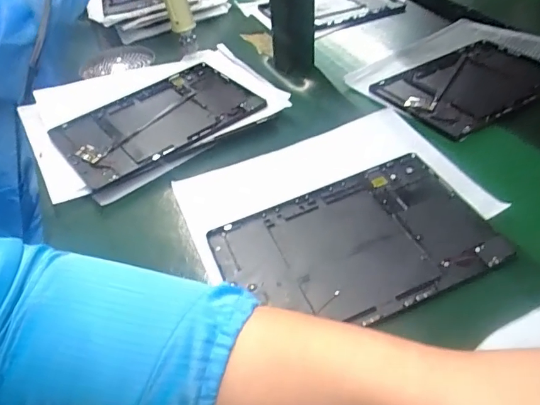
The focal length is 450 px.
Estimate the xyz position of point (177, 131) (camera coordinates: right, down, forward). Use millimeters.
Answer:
(-110, -84, 535)

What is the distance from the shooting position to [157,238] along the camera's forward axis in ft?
1.675

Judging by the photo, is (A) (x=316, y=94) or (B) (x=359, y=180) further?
(A) (x=316, y=94)

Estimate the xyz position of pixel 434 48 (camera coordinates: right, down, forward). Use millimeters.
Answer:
(255, -239, 689)

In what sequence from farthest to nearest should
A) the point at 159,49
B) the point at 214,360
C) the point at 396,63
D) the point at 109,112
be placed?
the point at 159,49, the point at 396,63, the point at 109,112, the point at 214,360

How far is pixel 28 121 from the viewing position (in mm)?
580

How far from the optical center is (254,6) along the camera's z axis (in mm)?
859

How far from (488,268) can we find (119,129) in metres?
0.437

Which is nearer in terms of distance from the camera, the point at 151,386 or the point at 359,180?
the point at 151,386

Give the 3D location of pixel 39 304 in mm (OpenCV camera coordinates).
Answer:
(-148, 66, 289)

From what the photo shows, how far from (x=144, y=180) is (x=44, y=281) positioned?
0.206m

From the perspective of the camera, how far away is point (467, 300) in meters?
0.362

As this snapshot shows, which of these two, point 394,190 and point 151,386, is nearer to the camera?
point 151,386

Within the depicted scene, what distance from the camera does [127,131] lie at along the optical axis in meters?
0.551

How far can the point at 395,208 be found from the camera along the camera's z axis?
1.409 feet

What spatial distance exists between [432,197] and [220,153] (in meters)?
0.238

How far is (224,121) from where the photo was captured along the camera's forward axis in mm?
547

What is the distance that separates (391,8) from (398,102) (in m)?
0.318

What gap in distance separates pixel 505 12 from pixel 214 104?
768mm

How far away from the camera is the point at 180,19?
2.105ft

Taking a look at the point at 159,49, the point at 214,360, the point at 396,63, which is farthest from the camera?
the point at 159,49

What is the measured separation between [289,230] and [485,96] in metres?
0.353

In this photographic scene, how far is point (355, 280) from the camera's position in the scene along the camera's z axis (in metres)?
0.381
